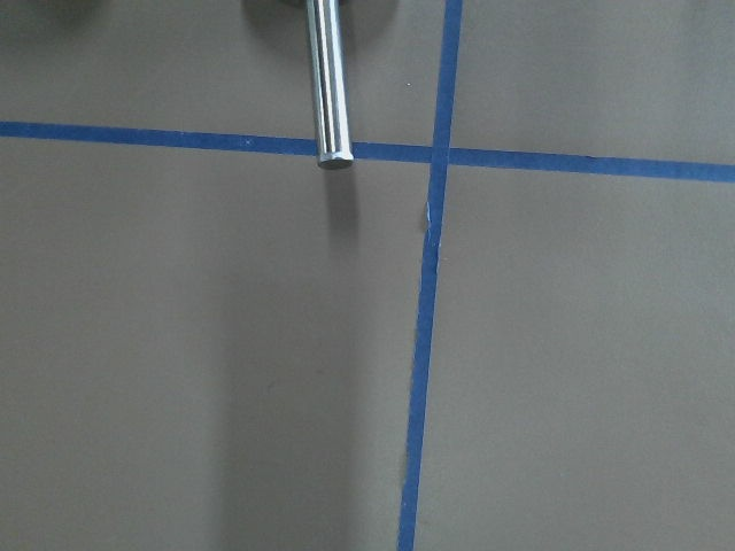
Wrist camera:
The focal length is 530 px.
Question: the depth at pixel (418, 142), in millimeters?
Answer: About 319 millimeters.

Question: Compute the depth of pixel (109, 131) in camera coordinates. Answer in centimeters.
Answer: It's about 33.7 centimeters away.

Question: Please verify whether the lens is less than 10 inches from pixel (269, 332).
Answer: no

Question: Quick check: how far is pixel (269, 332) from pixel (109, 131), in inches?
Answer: I get 6.4 inches.

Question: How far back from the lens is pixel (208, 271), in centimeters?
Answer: About 33.5 centimeters.

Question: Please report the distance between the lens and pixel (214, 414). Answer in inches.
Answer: Its depth is about 13.3 inches.

